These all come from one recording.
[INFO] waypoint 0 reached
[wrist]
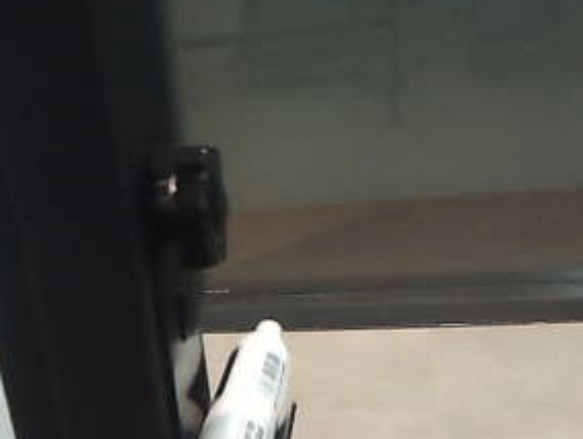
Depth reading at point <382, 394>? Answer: approx. 178 centimetres
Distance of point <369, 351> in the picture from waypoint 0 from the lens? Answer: approx. 193 centimetres
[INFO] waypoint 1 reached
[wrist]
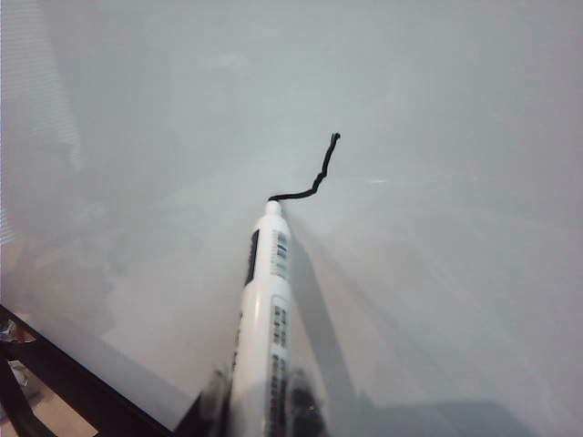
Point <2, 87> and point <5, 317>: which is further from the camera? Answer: point <5, 317>
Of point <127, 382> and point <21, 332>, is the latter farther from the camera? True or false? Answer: true
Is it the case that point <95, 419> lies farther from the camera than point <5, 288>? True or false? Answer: false
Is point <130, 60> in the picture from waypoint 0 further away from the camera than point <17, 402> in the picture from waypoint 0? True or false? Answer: false
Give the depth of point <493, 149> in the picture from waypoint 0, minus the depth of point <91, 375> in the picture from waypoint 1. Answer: 140 centimetres
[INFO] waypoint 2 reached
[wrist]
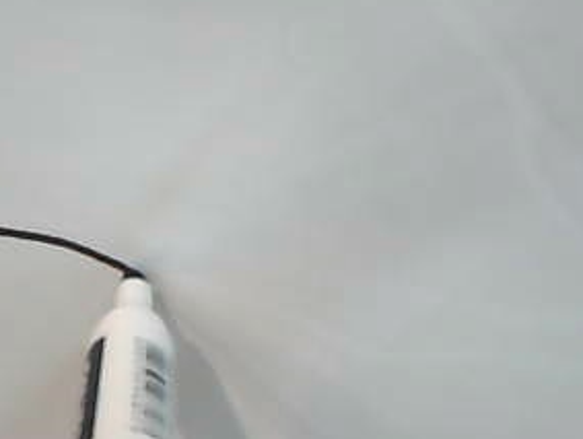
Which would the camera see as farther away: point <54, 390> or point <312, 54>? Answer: point <54, 390>
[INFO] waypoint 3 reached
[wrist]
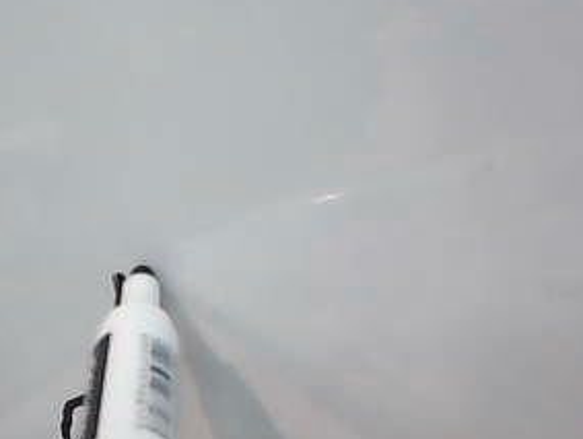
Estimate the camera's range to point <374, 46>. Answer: approx. 14 centimetres
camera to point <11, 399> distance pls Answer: approx. 22 centimetres
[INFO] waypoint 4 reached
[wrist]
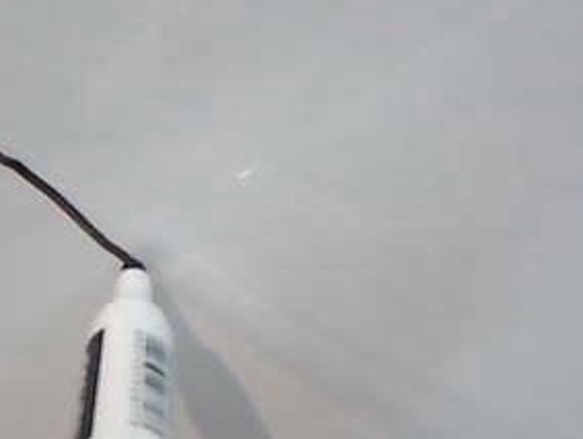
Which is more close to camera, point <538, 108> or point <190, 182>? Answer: point <538, 108>
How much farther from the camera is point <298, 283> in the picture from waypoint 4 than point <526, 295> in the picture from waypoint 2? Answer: 3 centimetres
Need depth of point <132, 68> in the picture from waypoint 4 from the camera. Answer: approx. 16 centimetres
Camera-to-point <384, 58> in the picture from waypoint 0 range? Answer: approx. 181 centimetres
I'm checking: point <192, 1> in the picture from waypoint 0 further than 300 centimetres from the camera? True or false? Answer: false
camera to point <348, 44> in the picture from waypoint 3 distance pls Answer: approx. 14 centimetres
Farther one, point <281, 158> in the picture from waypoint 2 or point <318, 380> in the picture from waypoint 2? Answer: point <318, 380> in the picture from waypoint 2
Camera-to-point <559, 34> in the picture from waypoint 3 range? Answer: approx. 13 centimetres
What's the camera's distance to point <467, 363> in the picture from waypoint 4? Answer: approx. 17 centimetres
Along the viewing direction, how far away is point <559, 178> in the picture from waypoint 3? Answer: approx. 14 centimetres
